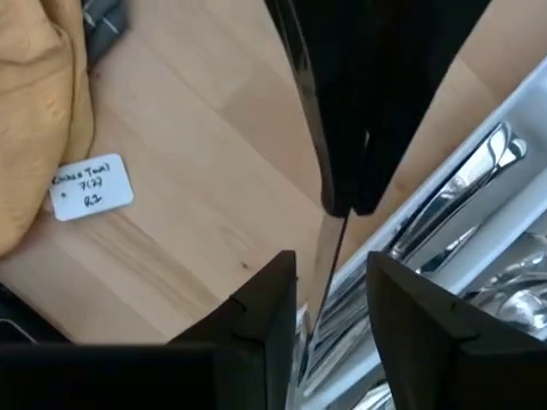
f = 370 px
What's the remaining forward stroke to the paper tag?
0.138 metres.

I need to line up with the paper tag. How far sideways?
Left: 0.153 metres.

